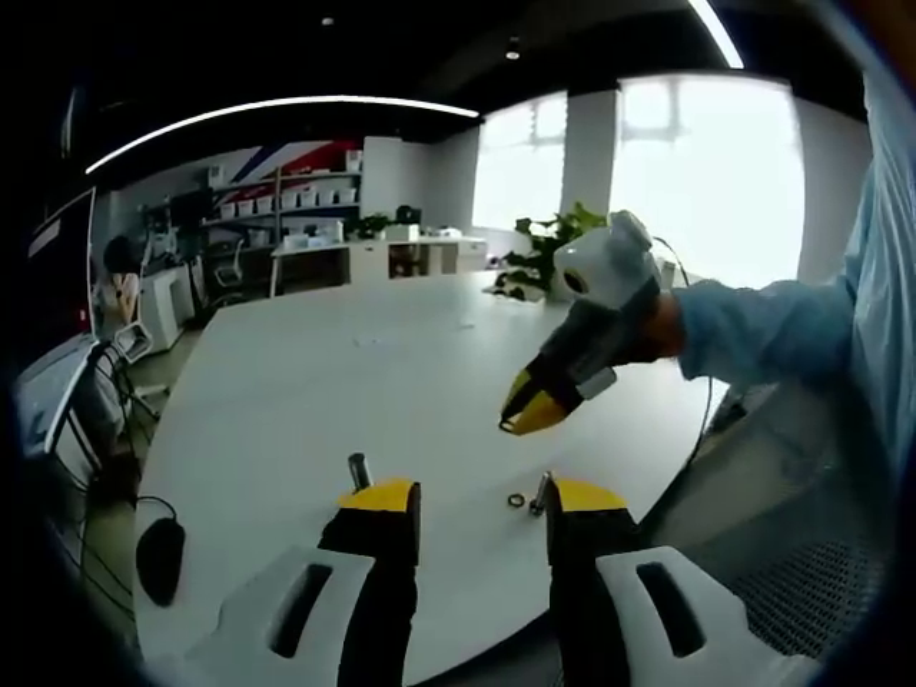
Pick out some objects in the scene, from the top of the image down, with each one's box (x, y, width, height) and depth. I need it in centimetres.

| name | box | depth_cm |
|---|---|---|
| white storage bin | [345, 150, 17, 23] | 424.8 |
| white storage bin | [299, 189, 19, 19] | 402.7 |
| green potted plant | [488, 202, 120, 99] | 96.4 |
| green potted plant | [344, 213, 51, 29] | 317.0 |
| white cabinet | [457, 240, 30, 33] | 338.0 |
| white cabinet | [348, 242, 41, 43] | 282.0 |
| metal bolt | [348, 452, 24, 40] | 25.6 |

